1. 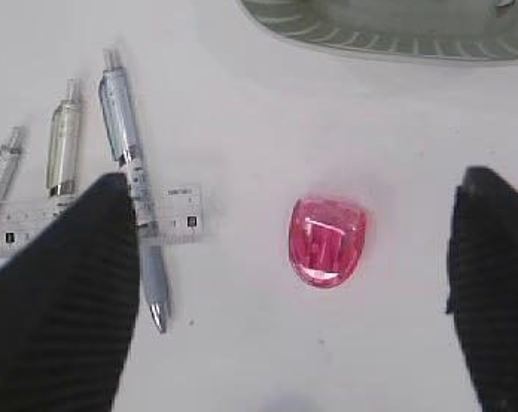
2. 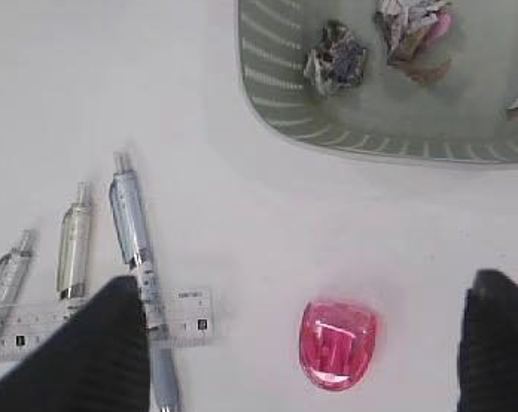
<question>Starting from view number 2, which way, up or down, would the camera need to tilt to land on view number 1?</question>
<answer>Down.</answer>
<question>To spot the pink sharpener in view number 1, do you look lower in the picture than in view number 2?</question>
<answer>No.</answer>
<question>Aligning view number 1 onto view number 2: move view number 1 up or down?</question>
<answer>Down.</answer>
